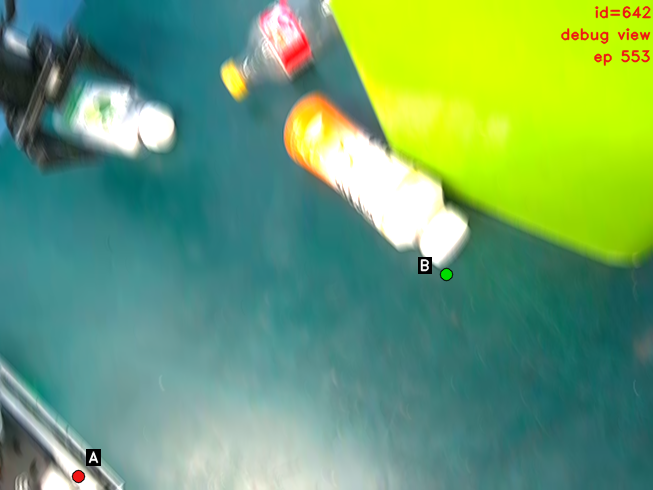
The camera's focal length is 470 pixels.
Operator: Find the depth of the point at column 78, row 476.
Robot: 45.6 cm
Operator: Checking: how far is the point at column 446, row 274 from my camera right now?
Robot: 41.4 cm
